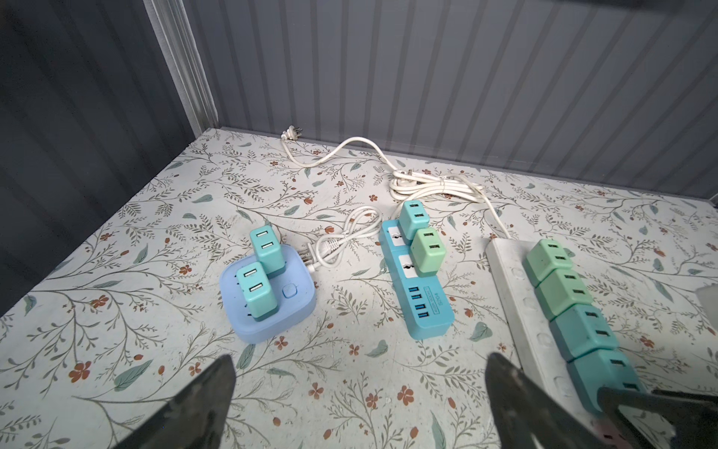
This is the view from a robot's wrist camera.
tool tip to the light blue cube socket at x=582, y=332: 0.278 metres
the plug at x=267, y=248 approach depth from the gripper tips: 0.176 metres
forward distance from the gripper tips along the gripper's axis to the white power strip at x=537, y=350: 0.124 metres
sideways move to the white power strip at x=537, y=350: right by 0.196 metres
the plug at x=267, y=248 lateral offset from jaws: left by 0.098 metres
